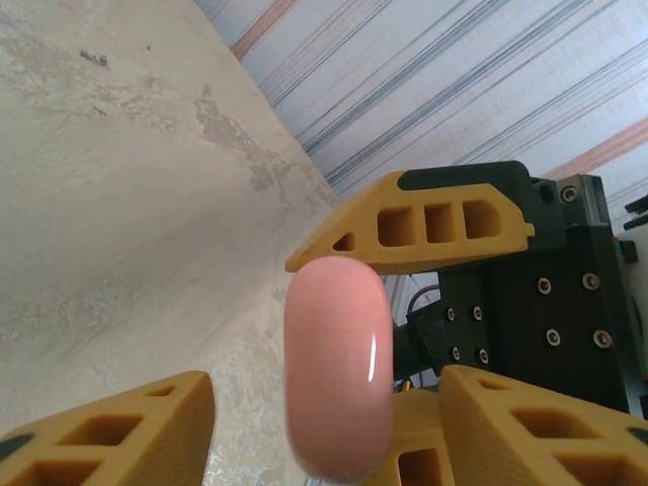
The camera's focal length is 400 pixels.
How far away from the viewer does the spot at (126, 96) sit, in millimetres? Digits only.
407

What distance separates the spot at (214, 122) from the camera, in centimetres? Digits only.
51.8

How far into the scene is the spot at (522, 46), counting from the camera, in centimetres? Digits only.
61.8

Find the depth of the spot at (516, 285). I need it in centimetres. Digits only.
13.5

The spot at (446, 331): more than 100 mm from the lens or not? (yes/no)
yes

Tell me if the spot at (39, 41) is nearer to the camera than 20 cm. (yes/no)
no

